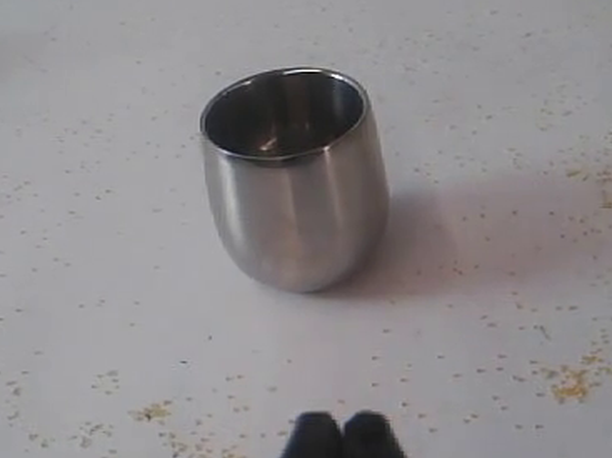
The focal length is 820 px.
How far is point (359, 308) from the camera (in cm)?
34.2
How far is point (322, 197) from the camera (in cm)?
31.4
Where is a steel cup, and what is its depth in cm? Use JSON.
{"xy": [294, 180], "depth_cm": 30.5}
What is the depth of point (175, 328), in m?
0.35
